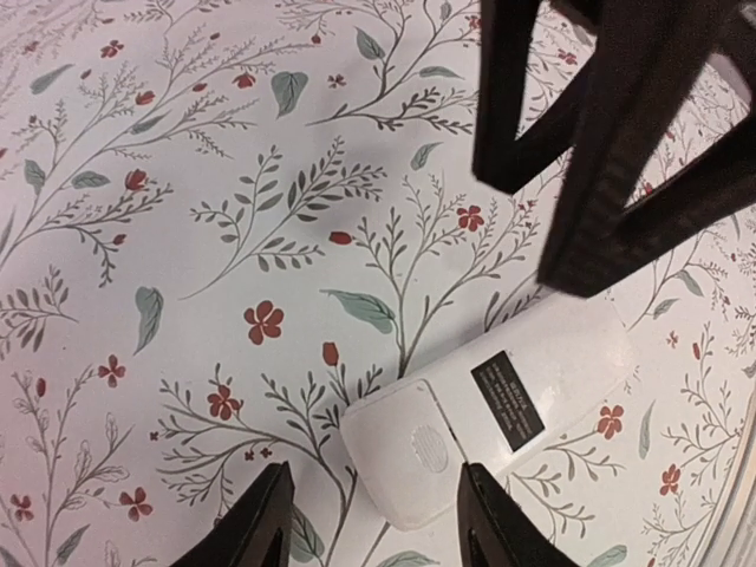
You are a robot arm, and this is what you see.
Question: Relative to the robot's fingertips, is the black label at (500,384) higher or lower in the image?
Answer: Higher

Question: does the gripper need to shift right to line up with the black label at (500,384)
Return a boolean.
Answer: True

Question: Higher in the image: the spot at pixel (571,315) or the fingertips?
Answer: The spot at pixel (571,315)

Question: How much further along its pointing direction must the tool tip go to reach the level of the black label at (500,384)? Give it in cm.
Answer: 5.2

